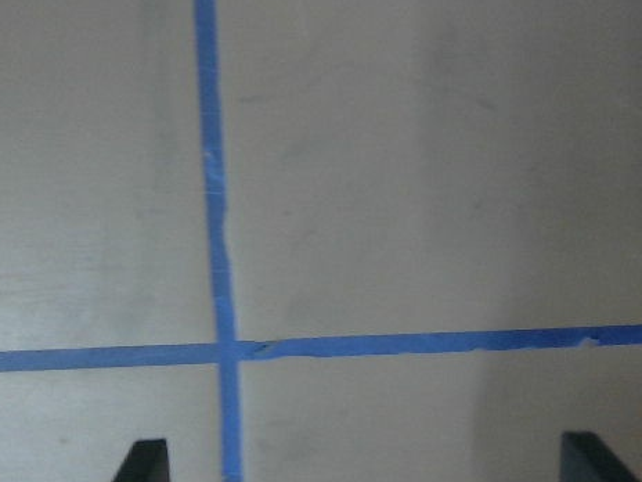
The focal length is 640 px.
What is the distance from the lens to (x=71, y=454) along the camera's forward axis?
317mm

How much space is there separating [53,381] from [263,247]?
4.75 inches

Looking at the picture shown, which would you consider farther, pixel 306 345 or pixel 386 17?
pixel 306 345

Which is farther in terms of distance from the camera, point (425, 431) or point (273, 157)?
point (425, 431)

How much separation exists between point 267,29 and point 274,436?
196mm

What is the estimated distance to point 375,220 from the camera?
30.7 cm

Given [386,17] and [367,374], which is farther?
[367,374]

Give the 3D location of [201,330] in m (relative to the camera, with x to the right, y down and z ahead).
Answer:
(-0.058, 0.043, 0.311)

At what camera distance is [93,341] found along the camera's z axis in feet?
1.014

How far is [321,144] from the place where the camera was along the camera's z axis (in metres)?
0.301

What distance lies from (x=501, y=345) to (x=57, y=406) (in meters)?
0.218

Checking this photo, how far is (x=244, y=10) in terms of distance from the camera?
29.1 cm

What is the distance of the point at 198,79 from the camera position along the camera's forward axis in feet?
0.965

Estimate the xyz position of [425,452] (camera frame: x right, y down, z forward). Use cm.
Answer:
(5.2, 10.5, 32.4)

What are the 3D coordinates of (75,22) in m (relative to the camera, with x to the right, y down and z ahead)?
(-0.113, -0.100, 0.288)

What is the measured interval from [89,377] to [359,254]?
14.3 centimetres

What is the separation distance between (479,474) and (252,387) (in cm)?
12.2

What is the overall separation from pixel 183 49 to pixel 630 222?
229mm

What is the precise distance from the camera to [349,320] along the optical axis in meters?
0.313

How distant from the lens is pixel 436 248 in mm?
310

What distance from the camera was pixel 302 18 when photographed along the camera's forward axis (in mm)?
292
